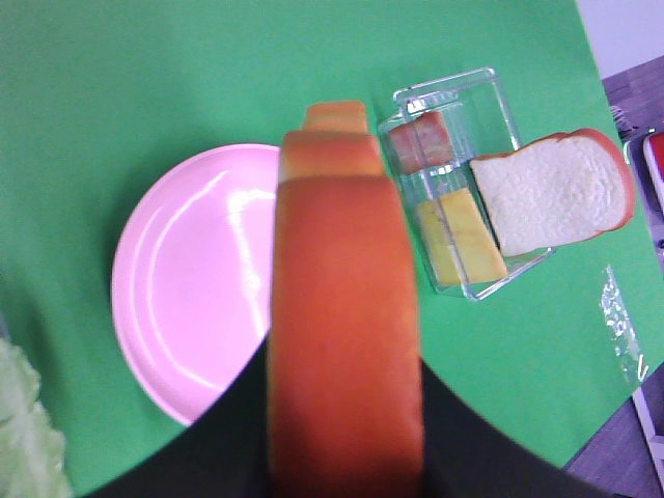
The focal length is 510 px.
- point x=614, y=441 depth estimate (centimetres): 182.6
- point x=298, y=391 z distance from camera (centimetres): 6.2
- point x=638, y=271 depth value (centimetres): 68.0
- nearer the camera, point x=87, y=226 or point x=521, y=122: point x=87, y=226
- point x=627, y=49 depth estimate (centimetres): 75.2
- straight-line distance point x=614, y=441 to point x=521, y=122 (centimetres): 170.4
